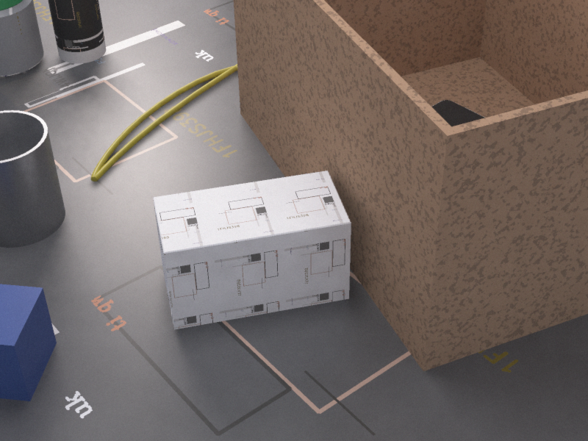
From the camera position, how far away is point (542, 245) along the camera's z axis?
0.71 metres

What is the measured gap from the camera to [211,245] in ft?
2.41

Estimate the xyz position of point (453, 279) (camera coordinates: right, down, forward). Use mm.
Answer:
(115, 43, 691)

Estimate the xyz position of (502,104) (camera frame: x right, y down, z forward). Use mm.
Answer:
(223, -124, 1029)

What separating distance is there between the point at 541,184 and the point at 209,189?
270 millimetres

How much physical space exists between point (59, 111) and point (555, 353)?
0.58 meters

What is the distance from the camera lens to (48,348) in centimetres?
75.5

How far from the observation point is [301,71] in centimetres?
81.8

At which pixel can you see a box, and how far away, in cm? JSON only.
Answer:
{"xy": [253, 248], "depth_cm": 74.7}

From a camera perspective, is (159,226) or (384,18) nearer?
(159,226)

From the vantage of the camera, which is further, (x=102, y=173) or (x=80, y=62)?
(x=80, y=62)

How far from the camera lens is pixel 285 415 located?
2.335ft

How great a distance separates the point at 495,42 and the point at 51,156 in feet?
1.67

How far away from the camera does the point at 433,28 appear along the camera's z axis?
41.55 inches

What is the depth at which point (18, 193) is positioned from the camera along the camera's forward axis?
2.727ft

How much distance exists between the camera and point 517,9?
1.01 metres

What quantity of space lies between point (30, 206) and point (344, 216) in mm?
285

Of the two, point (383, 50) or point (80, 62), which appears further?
point (80, 62)
